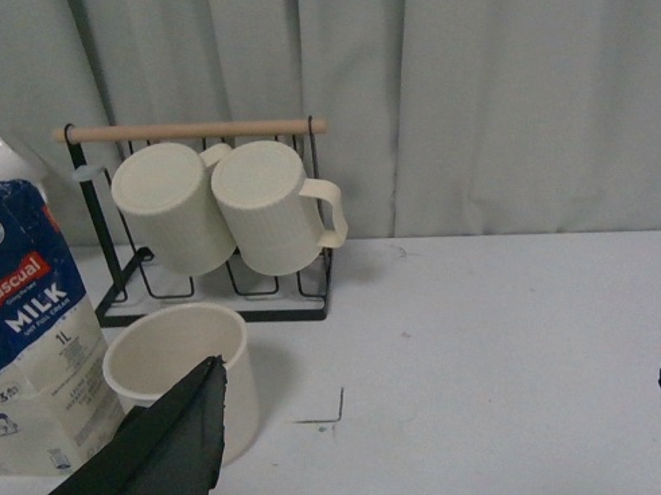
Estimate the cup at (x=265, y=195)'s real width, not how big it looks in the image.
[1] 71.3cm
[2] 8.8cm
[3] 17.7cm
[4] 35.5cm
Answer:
[2] 8.8cm
